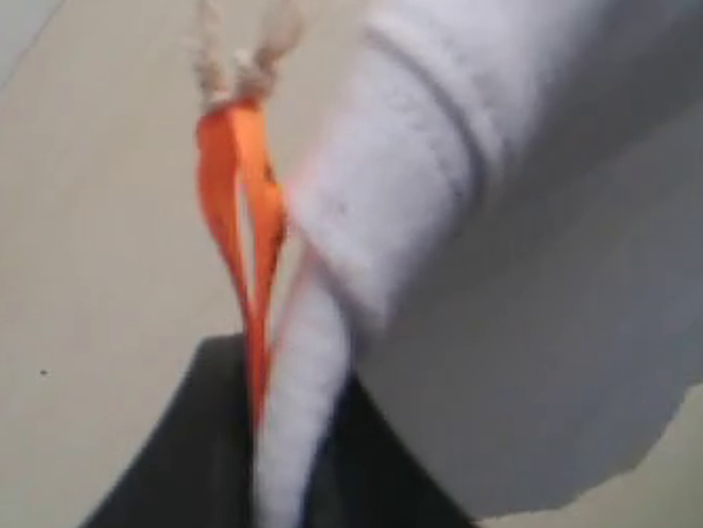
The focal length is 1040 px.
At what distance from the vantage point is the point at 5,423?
2.208ft

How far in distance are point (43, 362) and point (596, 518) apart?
362mm

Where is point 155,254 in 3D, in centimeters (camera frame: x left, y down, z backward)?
(12.1, -0.5, -64.0)

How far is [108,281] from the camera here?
655 millimetres

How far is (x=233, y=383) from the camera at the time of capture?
0.104m

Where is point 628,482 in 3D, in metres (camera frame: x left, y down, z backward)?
(-0.115, 0.090, -0.467)

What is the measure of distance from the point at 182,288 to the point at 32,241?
0.478 feet

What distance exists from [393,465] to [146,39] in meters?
0.639

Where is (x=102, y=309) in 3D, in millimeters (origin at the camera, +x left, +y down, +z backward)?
(157, 29, -653)

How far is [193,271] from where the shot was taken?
24.43 inches

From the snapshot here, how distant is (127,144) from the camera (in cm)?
67.5

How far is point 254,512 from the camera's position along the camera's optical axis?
0.093 m

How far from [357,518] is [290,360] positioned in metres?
0.027

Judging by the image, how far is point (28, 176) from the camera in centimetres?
72.1

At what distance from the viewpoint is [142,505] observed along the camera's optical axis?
3.27 inches

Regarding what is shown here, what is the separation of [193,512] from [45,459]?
23.65 inches

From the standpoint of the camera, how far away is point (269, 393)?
0.334ft
